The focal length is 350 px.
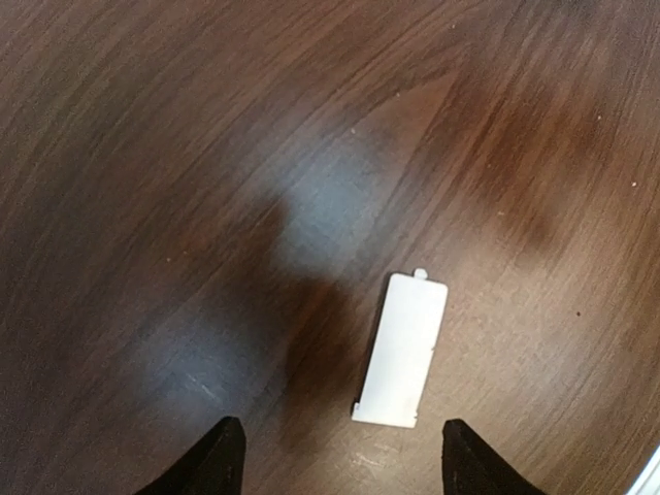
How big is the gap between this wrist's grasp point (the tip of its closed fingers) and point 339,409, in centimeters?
4.1

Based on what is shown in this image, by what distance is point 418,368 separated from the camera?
0.133 metres

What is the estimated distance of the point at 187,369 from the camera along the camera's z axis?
0.129 metres

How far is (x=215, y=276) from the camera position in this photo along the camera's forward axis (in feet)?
0.428

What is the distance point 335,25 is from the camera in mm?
135

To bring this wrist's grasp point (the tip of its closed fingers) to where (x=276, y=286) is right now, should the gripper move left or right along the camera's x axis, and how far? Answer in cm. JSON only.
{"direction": "left", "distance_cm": 2.5}

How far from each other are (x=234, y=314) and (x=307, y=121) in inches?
3.25

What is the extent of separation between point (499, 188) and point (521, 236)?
23 millimetres

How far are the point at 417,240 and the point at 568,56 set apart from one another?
5.72 inches

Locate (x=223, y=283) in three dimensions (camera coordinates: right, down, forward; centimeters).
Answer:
(-4.5, 1.0, 13.1)

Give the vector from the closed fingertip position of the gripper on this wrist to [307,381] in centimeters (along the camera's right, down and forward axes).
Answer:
(-1.3, -0.4, 3.9)

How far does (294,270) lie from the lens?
0.132m

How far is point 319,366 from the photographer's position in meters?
0.132

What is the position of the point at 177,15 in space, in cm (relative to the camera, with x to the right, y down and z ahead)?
(-8.0, -12.0, 13.0)

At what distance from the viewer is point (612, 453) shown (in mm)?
142

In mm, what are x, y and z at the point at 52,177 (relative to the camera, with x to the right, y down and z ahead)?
(-139, -39, 126)

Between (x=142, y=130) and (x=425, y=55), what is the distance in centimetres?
13.1

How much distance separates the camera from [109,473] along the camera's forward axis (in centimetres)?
12.5

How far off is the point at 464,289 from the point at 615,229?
9.8cm

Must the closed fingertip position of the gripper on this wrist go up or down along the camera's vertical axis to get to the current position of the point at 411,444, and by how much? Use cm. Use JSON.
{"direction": "down", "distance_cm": 2.8}

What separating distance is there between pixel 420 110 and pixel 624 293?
0.474 ft

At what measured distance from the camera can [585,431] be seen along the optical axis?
141 mm
